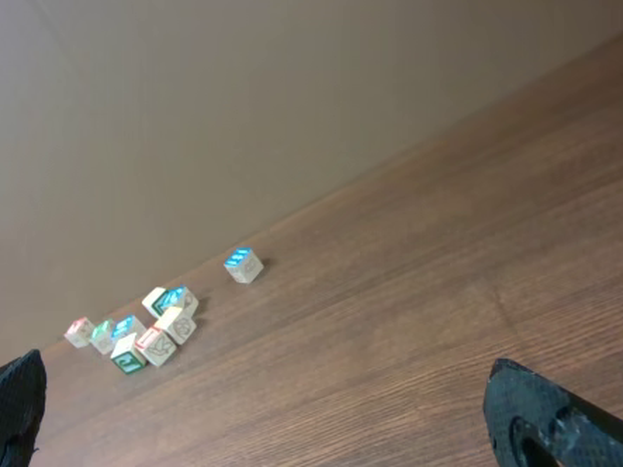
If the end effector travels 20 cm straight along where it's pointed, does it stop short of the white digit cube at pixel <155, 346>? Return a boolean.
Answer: true
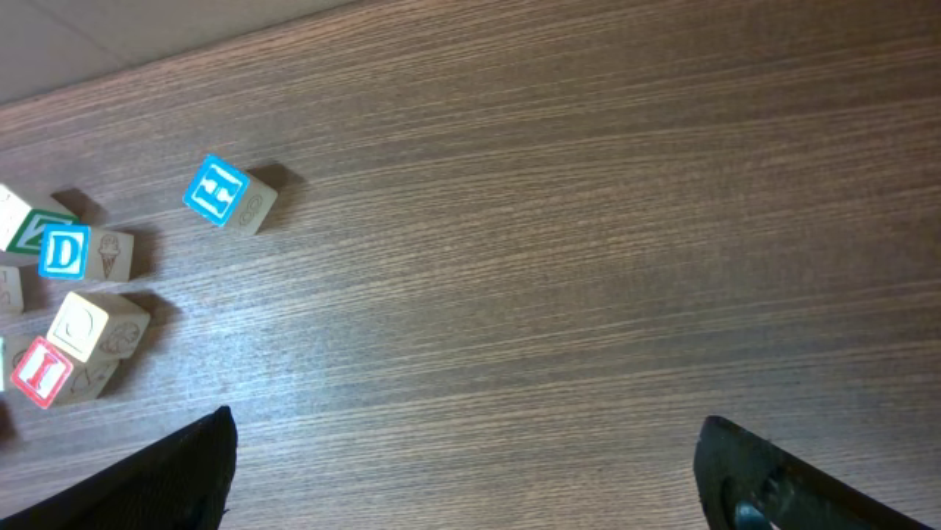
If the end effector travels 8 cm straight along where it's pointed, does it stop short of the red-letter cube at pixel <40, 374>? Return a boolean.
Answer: true
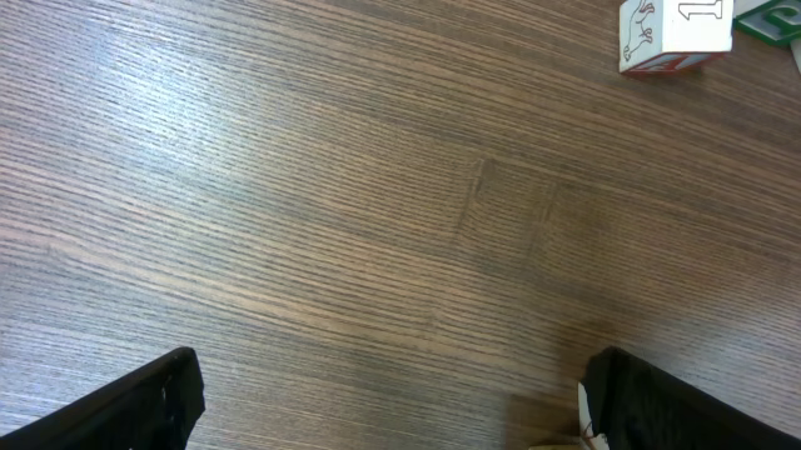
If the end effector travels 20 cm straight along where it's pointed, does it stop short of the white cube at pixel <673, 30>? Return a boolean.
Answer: false
